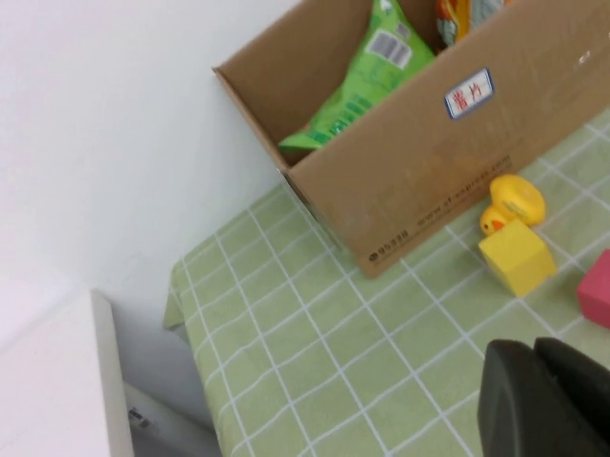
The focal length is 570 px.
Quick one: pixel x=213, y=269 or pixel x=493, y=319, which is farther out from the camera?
pixel x=213, y=269

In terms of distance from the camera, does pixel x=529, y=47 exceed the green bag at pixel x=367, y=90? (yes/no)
no

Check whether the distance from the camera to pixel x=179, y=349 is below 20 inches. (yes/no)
no

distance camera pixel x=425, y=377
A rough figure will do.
17 inches

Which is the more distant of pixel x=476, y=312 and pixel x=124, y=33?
pixel x=124, y=33

